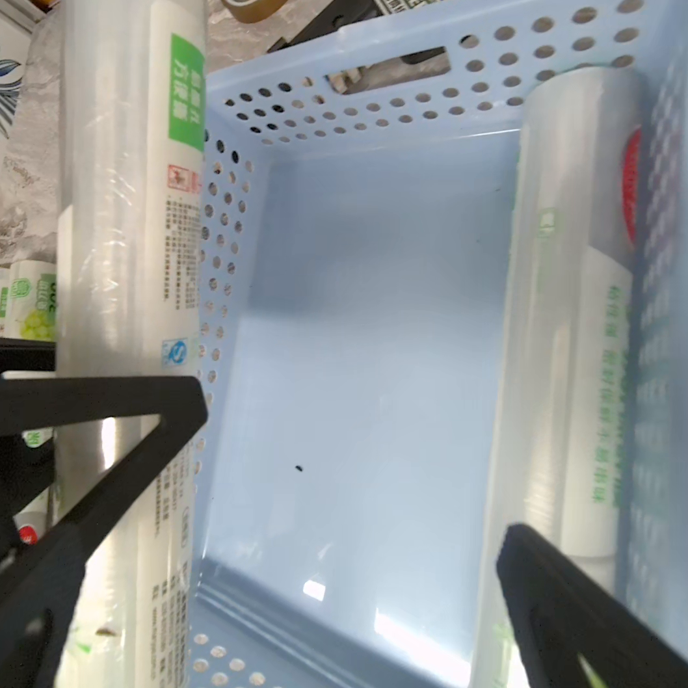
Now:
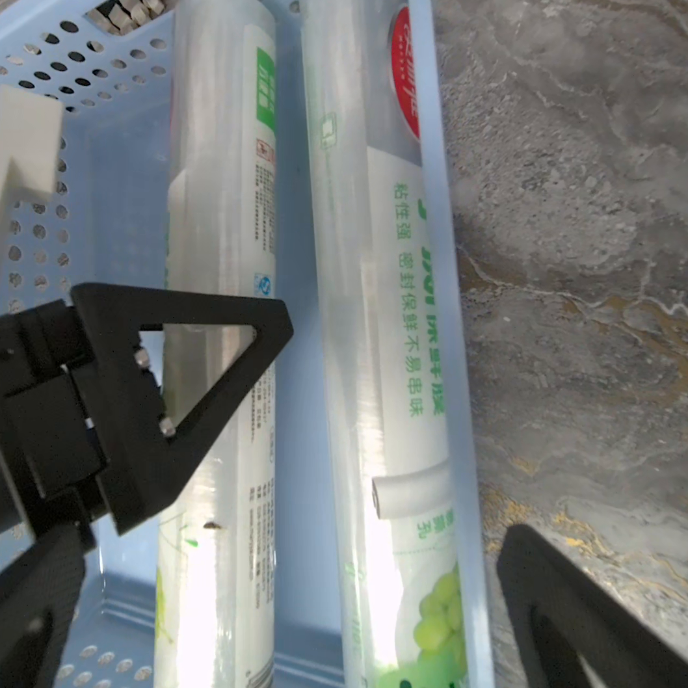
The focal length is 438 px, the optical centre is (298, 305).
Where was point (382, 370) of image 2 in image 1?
[570, 452]
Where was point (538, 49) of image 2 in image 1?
out of view
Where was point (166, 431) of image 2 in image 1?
moved
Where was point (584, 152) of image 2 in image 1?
out of view
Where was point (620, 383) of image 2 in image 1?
out of view
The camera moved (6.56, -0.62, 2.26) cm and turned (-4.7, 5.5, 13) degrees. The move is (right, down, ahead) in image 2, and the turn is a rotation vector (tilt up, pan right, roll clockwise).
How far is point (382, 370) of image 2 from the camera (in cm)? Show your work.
In image 1: (570, 452)
Lens distortion: small, but non-square pixels can throw off triangulation
Estimated depth ≈ 16.1 cm
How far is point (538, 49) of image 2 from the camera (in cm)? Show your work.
In image 1: out of view, so can't triangulate
Estimated depth ≈ 18.5 cm
